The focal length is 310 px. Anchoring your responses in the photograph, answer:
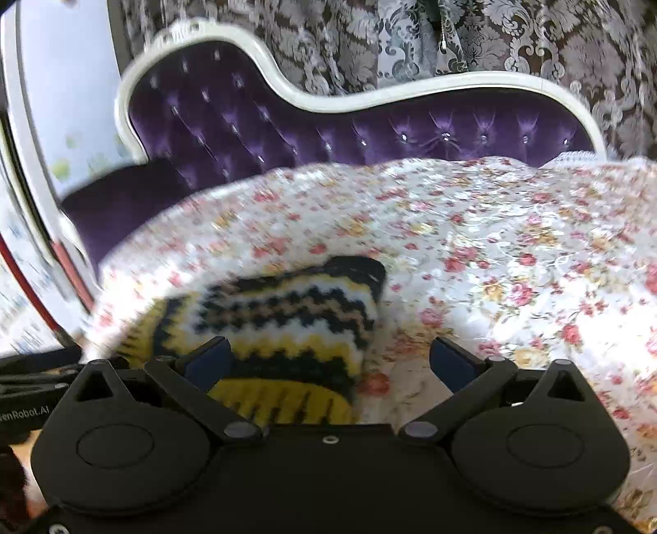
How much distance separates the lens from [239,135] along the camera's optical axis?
2.346 feet

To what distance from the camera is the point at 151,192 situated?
66.0cm

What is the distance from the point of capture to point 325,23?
0.594m

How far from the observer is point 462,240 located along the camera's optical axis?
32.0 centimetres

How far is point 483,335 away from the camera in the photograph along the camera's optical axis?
0.227 metres

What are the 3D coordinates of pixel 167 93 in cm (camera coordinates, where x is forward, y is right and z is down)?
(63.4, -44.1, -47.1)

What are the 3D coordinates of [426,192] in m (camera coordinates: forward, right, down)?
(0.451, 0.146, -0.120)

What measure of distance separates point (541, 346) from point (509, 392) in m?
0.171

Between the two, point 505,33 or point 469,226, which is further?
point 505,33

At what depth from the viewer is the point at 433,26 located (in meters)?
0.483

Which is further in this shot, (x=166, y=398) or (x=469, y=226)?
(x=469, y=226)

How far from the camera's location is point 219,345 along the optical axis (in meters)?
0.112

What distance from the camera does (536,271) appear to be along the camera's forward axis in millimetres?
254

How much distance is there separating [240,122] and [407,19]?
18.87 inches

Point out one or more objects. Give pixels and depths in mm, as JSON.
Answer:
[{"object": "purple headboard", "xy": [370, 123], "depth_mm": 627}, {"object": "floral sheet", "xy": [513, 246], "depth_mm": 292}]

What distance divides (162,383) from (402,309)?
21.6 cm

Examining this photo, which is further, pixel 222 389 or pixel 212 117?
pixel 212 117

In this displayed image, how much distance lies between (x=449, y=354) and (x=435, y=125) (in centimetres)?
59.2
